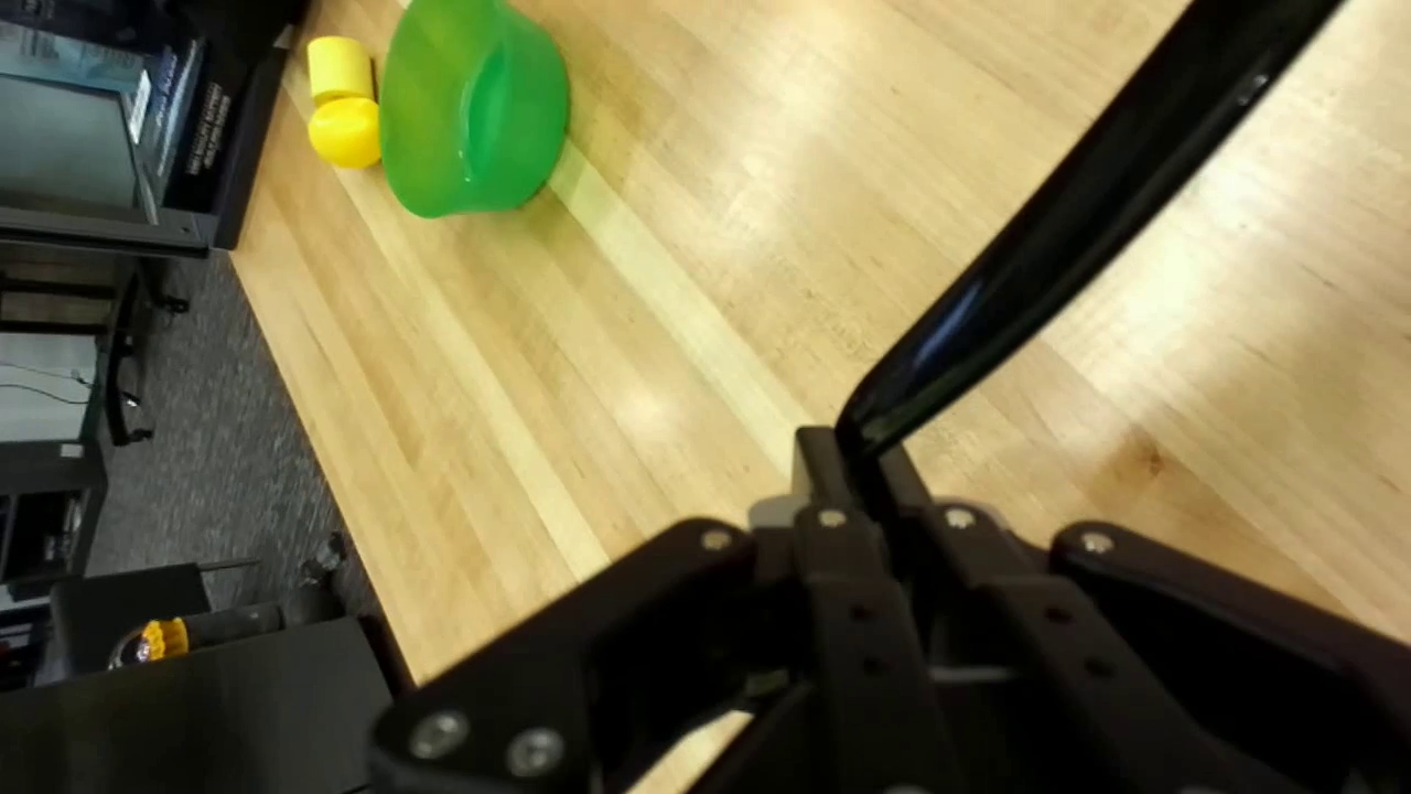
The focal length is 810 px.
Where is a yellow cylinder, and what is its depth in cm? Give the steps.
Location: (340, 62)
Endpoints: (309, 73), (371, 66)
Size in pixels = sqrt((371 - 309)^2 + (73 - 66)^2) = 62 px
Actual size: about 3.8 cm
Distance = focal length * actual size / size in pixels = 810 * 3.8 / 62 = 49.6 cm
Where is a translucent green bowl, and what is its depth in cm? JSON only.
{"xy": [448, 47], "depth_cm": 44.1}
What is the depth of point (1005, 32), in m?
0.265
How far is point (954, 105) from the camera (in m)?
0.277
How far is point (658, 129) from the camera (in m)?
0.369
